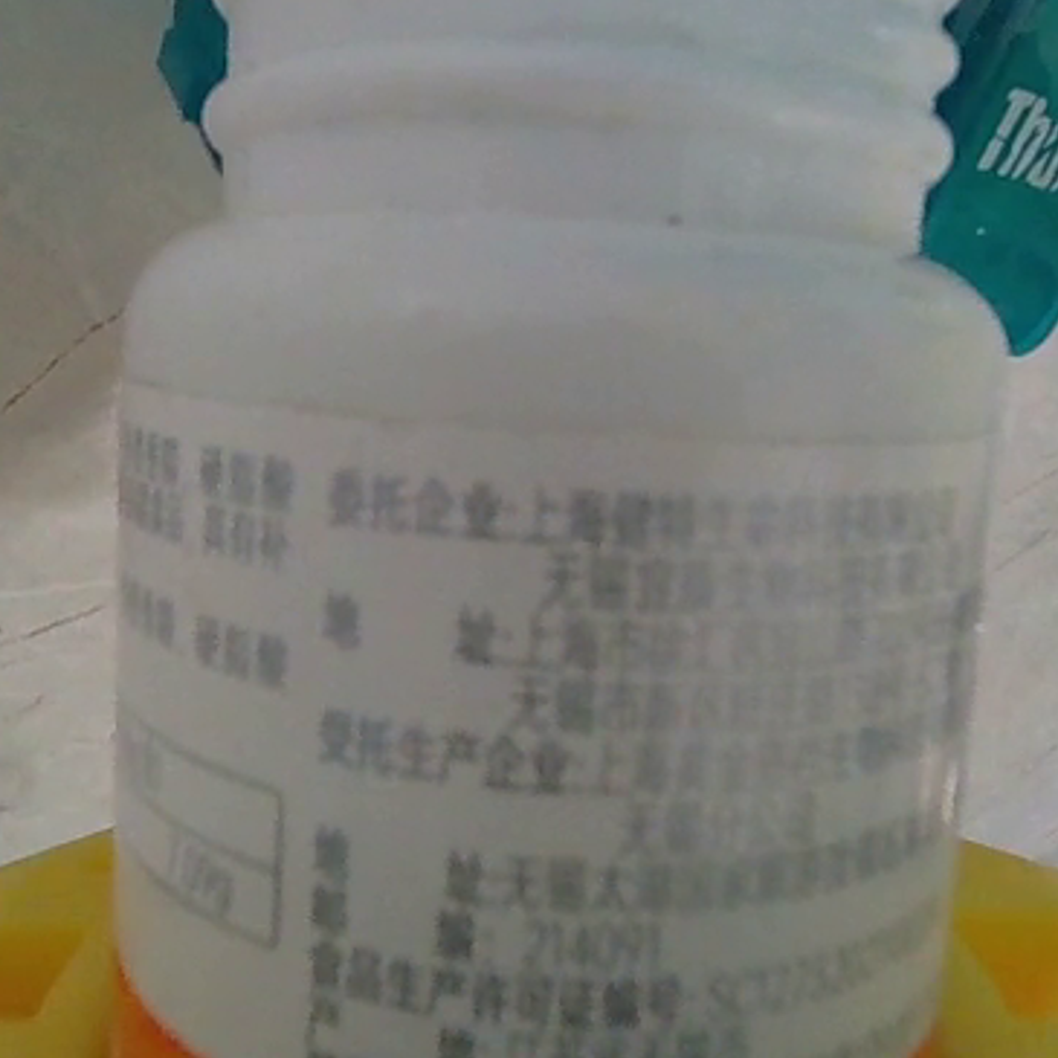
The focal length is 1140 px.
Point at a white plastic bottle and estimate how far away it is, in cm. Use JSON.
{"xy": [560, 398], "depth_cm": 5.1}
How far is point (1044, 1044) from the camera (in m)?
0.06
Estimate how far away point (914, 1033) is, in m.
0.06
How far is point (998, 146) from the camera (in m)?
0.10
